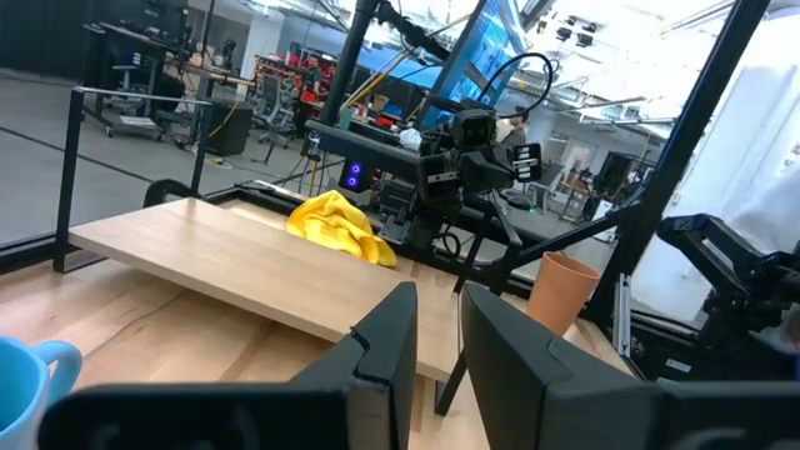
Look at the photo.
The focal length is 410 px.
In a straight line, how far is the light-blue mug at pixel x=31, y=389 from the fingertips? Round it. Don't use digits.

Twenty-two centimetres

